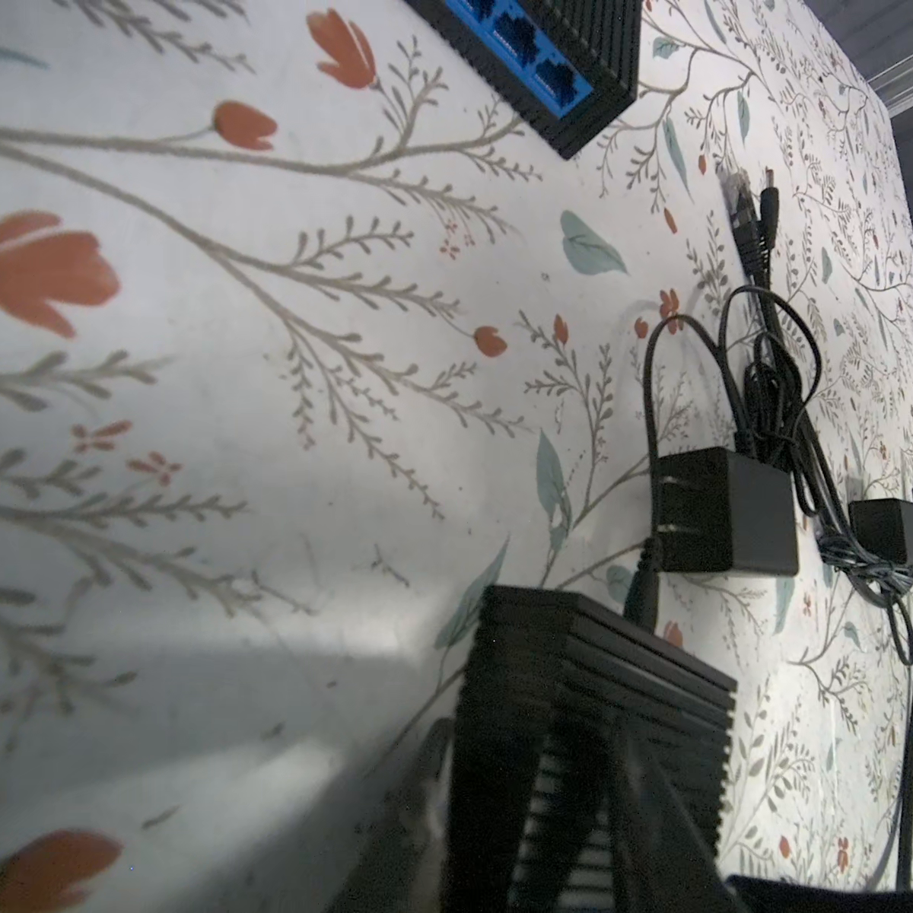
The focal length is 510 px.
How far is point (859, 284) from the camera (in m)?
0.397
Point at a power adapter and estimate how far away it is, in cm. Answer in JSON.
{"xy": [725, 527], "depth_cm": 14.8}
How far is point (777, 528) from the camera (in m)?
0.167
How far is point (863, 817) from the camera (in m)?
0.252
